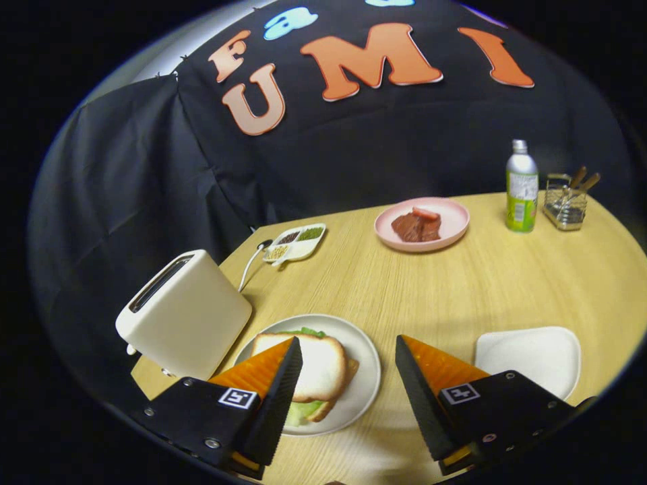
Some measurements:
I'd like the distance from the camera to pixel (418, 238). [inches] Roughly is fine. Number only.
15
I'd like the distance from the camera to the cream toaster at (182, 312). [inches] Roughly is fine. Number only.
10
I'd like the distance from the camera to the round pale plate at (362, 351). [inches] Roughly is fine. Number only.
9
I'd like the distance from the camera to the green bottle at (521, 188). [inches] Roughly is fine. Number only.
10
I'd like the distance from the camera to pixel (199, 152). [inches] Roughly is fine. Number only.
36
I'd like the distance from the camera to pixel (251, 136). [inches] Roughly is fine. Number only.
31
